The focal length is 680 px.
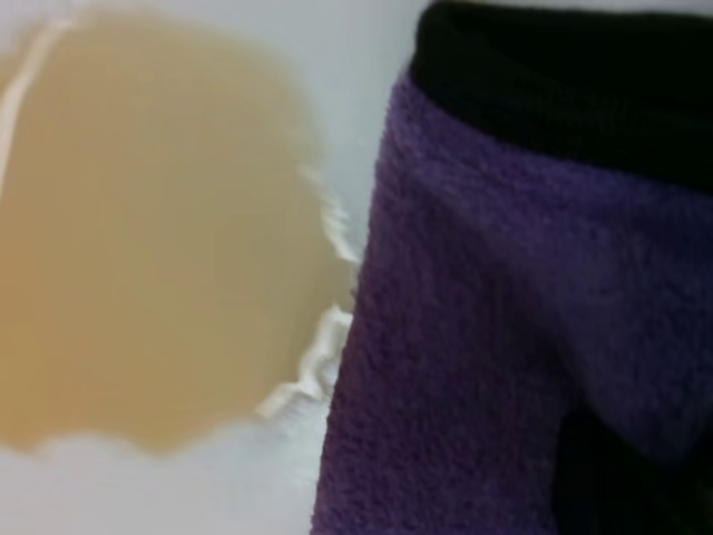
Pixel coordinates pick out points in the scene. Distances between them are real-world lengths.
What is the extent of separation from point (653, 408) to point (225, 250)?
7.6 cm

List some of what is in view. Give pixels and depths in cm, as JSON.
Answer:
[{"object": "rag", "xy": [489, 368], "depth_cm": 11.6}]

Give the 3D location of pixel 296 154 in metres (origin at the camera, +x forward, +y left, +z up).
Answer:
(0.115, 0.009, 0.020)

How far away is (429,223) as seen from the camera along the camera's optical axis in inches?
4.36

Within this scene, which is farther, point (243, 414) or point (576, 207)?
point (243, 414)

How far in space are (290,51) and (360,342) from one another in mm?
50

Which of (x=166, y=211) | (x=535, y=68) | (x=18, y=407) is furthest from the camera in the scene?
(x=18, y=407)

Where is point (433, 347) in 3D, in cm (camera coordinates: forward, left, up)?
(11.6, -1.4, -1.3)

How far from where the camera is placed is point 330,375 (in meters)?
0.128

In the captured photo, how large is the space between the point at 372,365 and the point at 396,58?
51mm

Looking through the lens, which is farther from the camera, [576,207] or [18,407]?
[18,407]

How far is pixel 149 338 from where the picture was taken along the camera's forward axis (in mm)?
133

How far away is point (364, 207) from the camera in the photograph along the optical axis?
0.118 metres

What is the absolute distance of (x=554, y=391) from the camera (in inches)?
4.57

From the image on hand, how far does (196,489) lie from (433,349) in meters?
0.061

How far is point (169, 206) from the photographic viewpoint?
12.4cm

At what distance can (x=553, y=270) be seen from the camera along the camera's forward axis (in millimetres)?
106

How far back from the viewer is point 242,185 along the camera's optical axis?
0.120 meters
